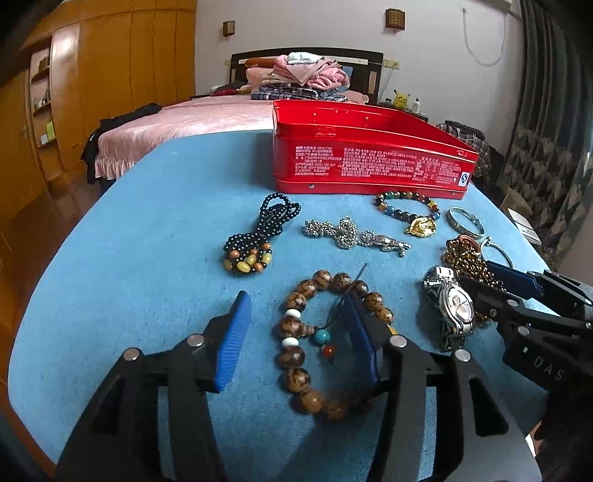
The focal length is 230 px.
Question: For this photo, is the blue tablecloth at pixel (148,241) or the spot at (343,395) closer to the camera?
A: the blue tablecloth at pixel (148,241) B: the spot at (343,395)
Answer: B

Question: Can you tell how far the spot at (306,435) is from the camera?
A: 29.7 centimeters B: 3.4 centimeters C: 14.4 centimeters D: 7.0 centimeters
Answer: D

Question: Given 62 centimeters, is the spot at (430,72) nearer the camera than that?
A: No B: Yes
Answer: A

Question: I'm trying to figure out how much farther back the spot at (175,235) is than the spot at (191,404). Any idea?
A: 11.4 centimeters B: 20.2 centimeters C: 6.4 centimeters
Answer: A

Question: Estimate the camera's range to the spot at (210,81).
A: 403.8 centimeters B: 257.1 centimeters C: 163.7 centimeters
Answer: B

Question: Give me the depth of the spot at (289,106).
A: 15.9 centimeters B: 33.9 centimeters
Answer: B

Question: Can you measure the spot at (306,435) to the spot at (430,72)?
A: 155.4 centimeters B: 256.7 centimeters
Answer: B

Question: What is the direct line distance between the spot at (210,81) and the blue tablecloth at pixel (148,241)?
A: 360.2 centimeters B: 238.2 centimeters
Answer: A

